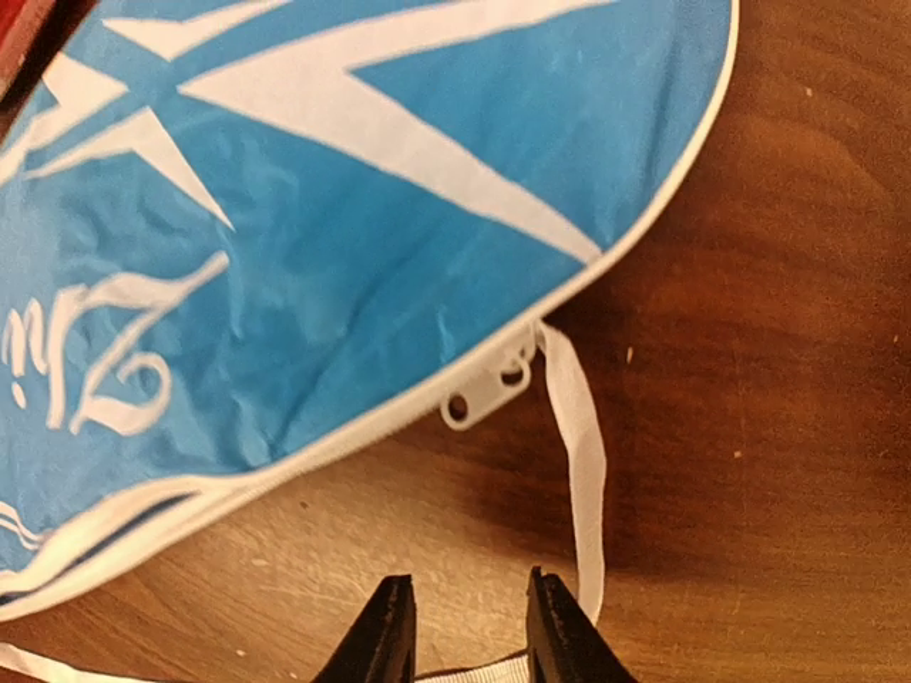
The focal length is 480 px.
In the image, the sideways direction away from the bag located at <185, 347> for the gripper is right.
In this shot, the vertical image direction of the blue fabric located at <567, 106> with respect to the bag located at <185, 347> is up.
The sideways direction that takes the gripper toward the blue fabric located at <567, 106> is right.
